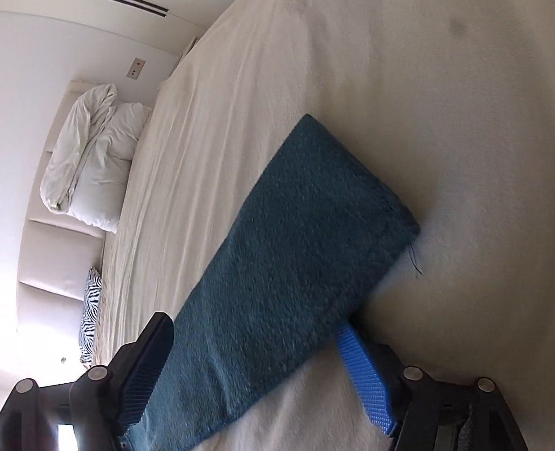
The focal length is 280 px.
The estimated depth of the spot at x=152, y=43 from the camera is 1.550 m.
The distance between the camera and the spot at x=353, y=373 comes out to 0.088 m.
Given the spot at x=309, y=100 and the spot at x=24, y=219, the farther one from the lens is the spot at x=24, y=219.
